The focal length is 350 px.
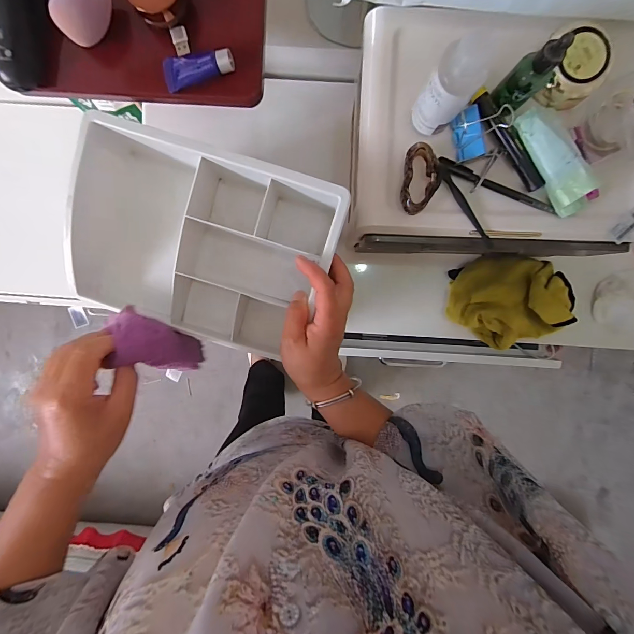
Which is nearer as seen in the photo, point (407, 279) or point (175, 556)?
point (175, 556)

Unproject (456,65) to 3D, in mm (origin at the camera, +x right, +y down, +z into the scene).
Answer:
(112, -203, 280)

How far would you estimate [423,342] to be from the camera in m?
0.644

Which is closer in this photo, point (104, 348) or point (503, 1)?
point (104, 348)

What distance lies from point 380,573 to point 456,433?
0.169 metres

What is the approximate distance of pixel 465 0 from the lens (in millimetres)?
340

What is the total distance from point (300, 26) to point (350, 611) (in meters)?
0.559

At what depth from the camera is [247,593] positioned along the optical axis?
21.7cm

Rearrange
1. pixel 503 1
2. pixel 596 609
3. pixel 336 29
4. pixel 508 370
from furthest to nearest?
1. pixel 508 370
2. pixel 336 29
3. pixel 503 1
4. pixel 596 609

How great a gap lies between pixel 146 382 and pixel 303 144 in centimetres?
114.1

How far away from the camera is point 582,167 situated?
1.113 feet

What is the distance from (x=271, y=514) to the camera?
0.259m

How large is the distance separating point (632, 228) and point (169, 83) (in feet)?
1.663

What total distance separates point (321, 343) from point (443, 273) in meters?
0.325

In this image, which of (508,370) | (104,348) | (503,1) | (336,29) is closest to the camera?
(104,348)

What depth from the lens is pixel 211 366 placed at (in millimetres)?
1368

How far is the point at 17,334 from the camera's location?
1.335 meters

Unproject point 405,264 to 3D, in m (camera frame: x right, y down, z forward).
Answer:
(0.155, -0.091, 0.607)

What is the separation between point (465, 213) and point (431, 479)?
27.9cm

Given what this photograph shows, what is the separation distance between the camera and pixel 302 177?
0.355 m

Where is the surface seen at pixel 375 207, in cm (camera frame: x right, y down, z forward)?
(6.6, -12.3, 39.1)

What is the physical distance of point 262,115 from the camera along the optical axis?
56.2cm

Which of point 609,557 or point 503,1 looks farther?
point 503,1
